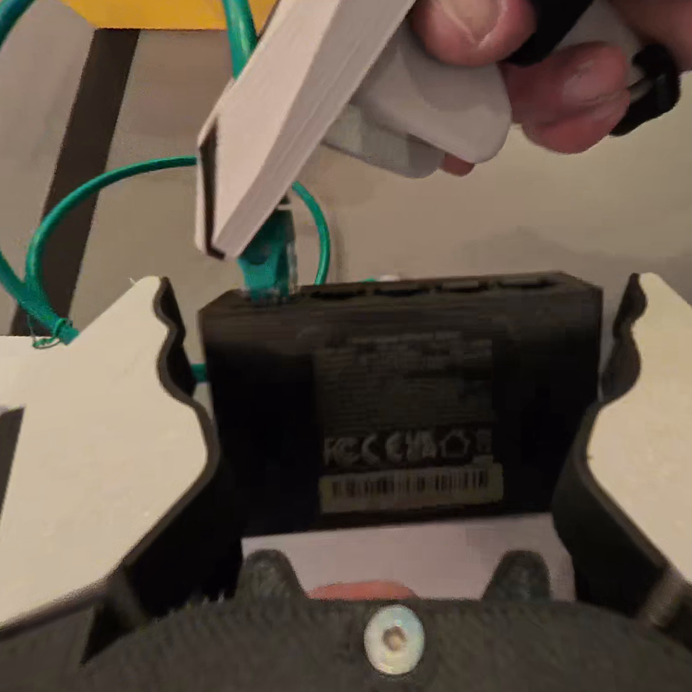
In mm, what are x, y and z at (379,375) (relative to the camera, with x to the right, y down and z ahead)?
(7, 5, 94)

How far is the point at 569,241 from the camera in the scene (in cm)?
24.0

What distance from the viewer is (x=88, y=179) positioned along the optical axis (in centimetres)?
37.0

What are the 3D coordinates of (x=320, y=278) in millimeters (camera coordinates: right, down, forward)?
(-12, -41, 276)

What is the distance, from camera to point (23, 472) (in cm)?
7.8

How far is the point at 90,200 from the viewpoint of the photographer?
1.195ft

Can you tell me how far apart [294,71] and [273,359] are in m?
0.053

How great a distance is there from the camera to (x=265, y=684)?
0.050 meters

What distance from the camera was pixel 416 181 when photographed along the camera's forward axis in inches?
10.91

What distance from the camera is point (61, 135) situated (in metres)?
0.390

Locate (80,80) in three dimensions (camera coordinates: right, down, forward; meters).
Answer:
(-0.208, -0.217, 0.397)

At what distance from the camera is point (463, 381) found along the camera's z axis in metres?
0.092

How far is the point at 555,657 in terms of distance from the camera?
0.160ft
